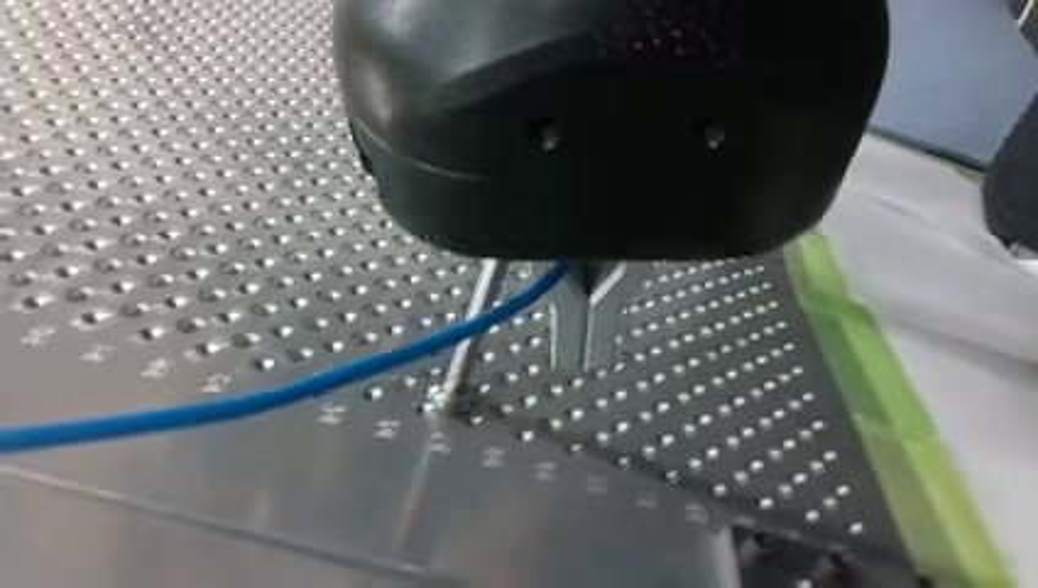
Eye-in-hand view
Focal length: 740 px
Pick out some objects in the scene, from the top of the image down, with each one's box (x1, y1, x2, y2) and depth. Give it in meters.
1. green tape: [786, 235, 1014, 586], 0.329 m
2. metal rod: [443, 260, 507, 402], 0.252 m

